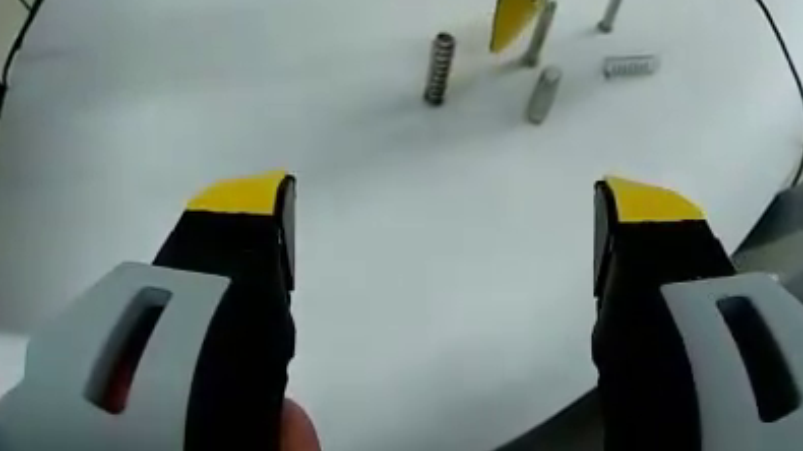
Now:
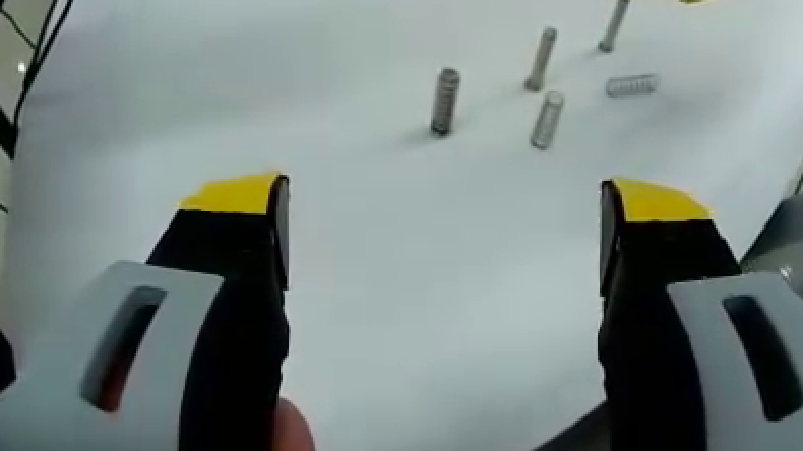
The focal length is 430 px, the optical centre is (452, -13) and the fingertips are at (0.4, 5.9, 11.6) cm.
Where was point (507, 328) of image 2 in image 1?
[496, 307]
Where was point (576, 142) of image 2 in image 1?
[571, 119]
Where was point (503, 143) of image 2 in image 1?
[497, 115]
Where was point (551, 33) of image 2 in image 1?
[550, 9]
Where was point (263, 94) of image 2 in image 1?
[258, 60]
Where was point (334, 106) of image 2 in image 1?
[328, 73]
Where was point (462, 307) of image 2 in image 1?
[450, 283]
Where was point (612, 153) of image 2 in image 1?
[607, 133]
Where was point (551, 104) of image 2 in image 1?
[548, 80]
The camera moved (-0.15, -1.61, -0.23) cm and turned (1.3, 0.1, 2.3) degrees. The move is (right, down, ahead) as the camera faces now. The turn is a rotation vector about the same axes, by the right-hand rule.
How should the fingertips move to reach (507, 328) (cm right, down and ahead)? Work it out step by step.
Match in image 1: (496, 307)
Lens distortion: too large to triangulate
Depth ≈ 17.9 cm
Right of the camera ≈ 3.0 cm
Down from the camera ≈ 18.6 cm
From the fingertips = (right, down, depth) − fingertips = (3.0, 18.6, 17.9) − (0.4, 5.9, 11.6) = (2.6, 12.7, 6.3) cm
Between the fingers? no
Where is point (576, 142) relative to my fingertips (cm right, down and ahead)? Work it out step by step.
Match in image 1: (571, 119)
Lens distortion: too large to triangulate
Depth ≈ 30.3 cm
Right of the camera ≈ 9.4 cm
Down from the camera ≈ 11.8 cm
From the fingertips = (right, down, depth) − fingertips = (9.4, 11.8, 30.3) − (0.4, 5.9, 11.6) = (9.0, 5.9, 18.7) cm
Between the fingers? no
